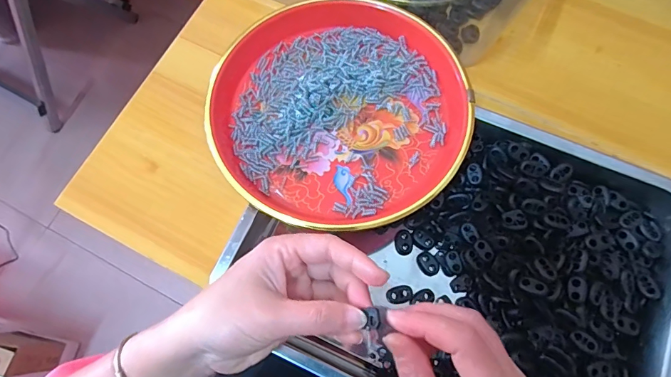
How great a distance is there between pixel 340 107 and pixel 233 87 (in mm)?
103

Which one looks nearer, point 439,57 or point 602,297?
point 602,297

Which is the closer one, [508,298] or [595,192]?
[508,298]

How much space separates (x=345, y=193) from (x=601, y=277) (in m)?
0.218

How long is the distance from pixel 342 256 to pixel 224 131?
17.7cm

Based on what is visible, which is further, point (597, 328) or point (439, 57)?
point (439, 57)

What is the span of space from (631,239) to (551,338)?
4.80 inches

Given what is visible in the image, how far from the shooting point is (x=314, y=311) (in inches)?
9.01

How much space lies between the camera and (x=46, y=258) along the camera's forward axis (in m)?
0.860

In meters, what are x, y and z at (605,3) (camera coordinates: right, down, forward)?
(0.320, -0.220, 0.497)

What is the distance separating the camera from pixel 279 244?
25.1cm

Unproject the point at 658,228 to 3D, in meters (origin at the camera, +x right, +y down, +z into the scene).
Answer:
(0.286, 0.036, 0.370)

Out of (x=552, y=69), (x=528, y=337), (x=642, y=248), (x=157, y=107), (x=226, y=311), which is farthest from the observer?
(x=552, y=69)

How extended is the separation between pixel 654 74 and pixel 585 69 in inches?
3.09

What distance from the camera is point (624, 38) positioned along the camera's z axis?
0.483m

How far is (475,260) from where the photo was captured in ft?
1.148

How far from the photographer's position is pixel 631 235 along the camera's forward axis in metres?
0.363

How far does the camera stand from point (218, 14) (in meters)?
0.455

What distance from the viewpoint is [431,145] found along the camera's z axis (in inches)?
14.07

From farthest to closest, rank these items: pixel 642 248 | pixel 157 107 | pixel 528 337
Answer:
pixel 157 107, pixel 642 248, pixel 528 337

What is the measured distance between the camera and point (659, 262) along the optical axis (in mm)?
363

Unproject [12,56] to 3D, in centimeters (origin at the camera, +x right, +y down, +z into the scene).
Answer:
(-87.7, -35.8, 105.4)

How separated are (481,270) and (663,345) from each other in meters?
0.143
